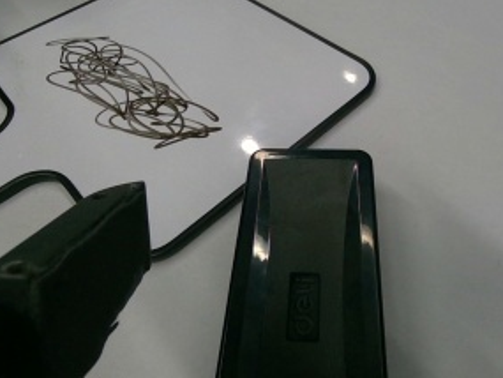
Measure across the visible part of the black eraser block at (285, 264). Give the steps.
Real size ≈ 4.7 cm
Edges: (233, 264), (376, 264)
Size in pixels = 376 - 233 = 143 px
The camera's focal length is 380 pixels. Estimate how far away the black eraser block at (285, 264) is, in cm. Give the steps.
Distance = focal length * real size / size in pixels = 380 * 4.7 / 143 = 12.5 cm
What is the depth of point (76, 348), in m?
0.063
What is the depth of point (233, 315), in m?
0.116
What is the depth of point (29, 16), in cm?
27.0
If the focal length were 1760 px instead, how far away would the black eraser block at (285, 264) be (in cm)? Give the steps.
Distance = focal length * real size / size in pixels = 1760 * 4.7 / 143 = 57.8 cm
